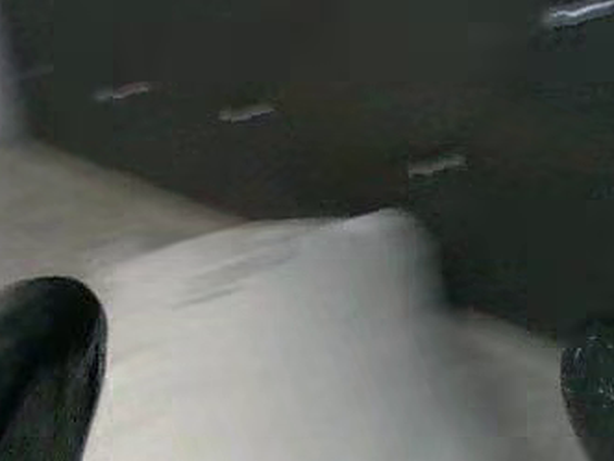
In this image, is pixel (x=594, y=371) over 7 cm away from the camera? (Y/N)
Y
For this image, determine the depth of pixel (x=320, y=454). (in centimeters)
It's 41.4 cm away.
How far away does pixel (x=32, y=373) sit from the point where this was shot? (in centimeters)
Somewhere near 7.5 cm.
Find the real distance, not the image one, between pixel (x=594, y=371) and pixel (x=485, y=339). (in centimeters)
Roughly 67.9 cm.
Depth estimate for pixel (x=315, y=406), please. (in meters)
0.451 m, roughly.
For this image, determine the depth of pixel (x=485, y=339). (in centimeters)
Its depth is about 75.1 cm.
